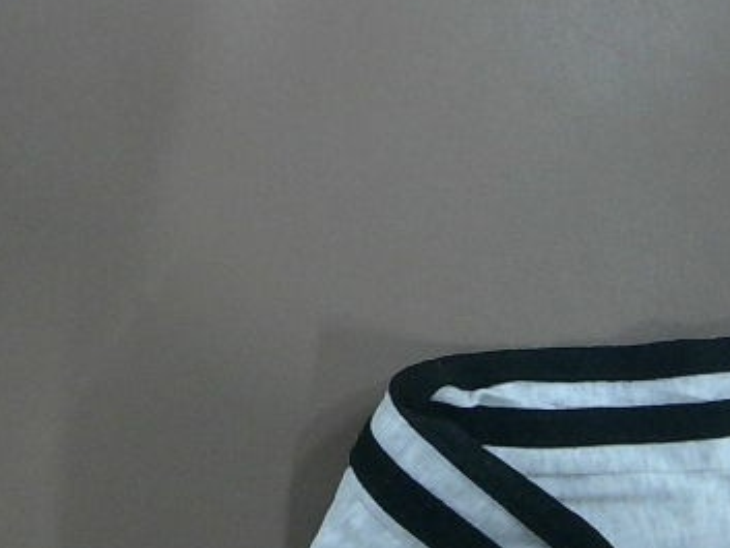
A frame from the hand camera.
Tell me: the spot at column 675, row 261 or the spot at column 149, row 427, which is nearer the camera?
spot at column 149, row 427
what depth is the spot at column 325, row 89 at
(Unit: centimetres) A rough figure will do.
31
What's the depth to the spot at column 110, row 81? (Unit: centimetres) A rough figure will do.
29
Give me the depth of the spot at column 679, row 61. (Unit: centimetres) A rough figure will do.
34
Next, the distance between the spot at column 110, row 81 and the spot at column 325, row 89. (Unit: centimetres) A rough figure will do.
7
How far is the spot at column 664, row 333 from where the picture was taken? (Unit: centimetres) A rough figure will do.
31
